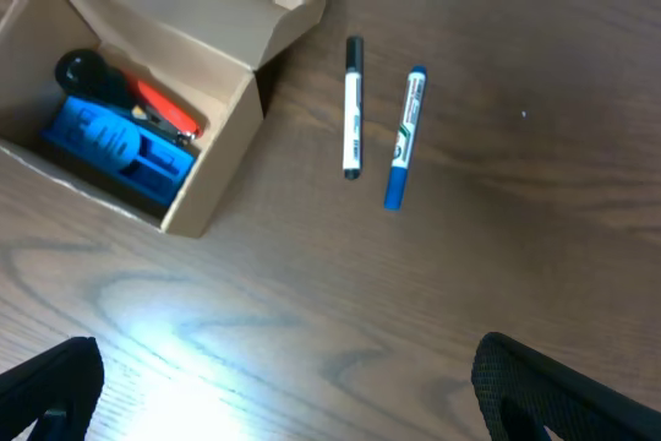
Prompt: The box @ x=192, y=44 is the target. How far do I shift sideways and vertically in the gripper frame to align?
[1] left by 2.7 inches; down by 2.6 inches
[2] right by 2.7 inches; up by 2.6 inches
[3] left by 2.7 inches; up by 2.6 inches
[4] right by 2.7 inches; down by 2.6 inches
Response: 3

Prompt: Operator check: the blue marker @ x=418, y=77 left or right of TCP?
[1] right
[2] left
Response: 1

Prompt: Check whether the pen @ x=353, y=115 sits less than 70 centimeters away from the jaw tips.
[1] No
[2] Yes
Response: 2

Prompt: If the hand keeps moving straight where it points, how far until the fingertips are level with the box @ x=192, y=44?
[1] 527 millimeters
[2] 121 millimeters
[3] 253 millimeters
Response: 3

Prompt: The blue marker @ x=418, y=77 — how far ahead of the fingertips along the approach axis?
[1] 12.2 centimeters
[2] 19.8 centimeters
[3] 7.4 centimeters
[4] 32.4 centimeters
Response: 4

